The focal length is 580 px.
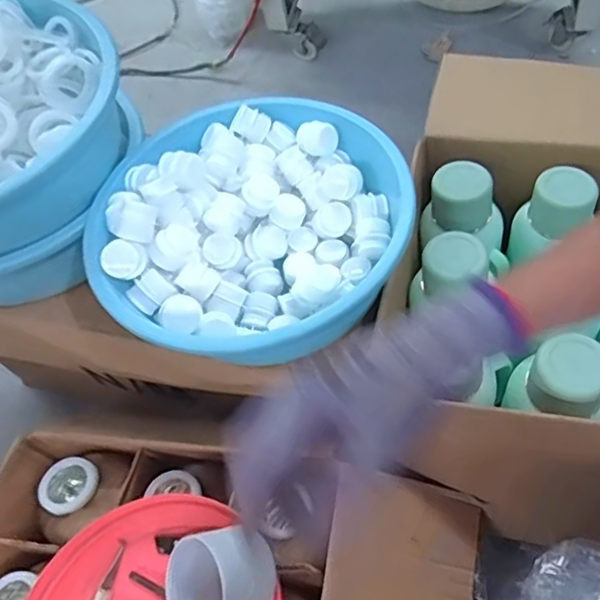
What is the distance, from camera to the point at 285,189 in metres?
0.756

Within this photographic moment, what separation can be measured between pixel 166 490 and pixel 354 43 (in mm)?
1190

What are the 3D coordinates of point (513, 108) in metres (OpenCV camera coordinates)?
(0.342, -0.307, 0.864)

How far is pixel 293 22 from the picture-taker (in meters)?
1.389

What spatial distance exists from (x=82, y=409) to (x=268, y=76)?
905mm

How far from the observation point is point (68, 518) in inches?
27.11

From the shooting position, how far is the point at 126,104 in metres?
0.813

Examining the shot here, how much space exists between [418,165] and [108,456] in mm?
558

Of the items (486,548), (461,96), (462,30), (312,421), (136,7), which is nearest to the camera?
(312,421)

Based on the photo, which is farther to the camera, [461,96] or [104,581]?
[461,96]

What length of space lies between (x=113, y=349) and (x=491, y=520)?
504 millimetres

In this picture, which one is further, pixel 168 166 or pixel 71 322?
pixel 71 322

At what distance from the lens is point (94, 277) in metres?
0.646

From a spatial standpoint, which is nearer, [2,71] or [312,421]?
[312,421]

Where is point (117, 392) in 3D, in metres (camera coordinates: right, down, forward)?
(-0.252, 0.131, 0.889)

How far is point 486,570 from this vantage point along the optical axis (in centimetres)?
66.0

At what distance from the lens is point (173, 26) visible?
1.618 meters

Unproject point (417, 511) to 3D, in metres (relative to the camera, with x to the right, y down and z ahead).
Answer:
(0.131, 0.228, 0.616)

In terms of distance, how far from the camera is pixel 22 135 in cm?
70.6

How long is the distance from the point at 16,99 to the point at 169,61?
92.9 centimetres

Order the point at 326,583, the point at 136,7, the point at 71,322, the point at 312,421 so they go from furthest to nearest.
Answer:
the point at 136,7
the point at 71,322
the point at 326,583
the point at 312,421

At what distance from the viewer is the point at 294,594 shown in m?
0.601

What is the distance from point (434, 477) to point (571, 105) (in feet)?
1.975
